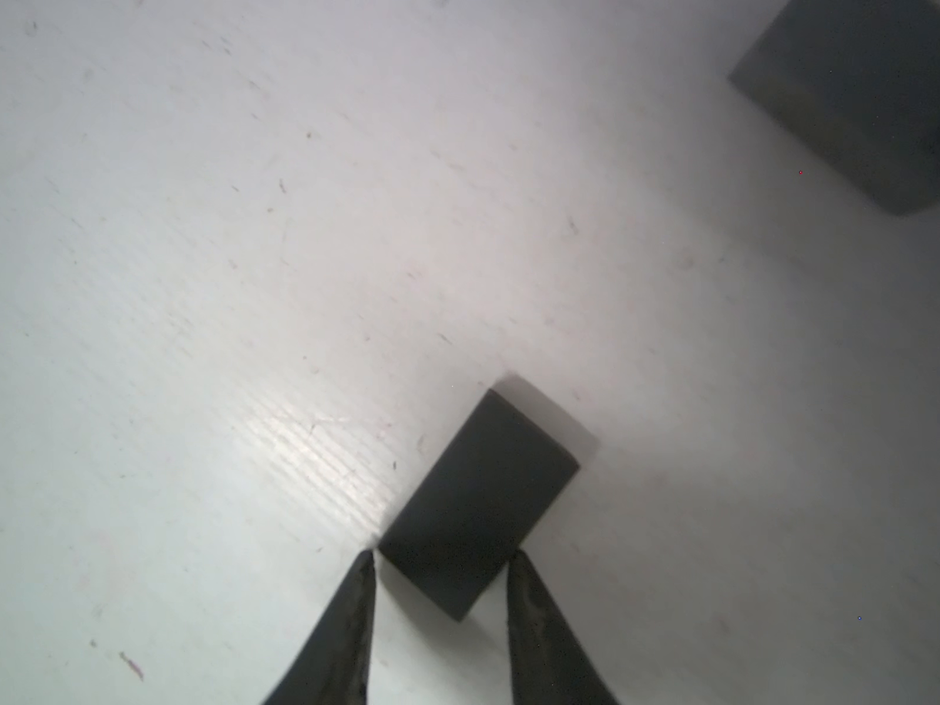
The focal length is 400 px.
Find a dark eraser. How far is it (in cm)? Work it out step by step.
Position in the image: (502, 471)
Edge pixels: (415, 584), (536, 425)
Span in pixels = √((536 - 415)² + (584 - 425)²) = 200 px
Physical span ≈ 4.4 cm
Depth = focal length · physical span / span in pixels = 400 · 4.4 / 200 = 8.8 cm
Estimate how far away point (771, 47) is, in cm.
7.3
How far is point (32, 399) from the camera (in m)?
0.10
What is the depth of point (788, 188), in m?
0.07
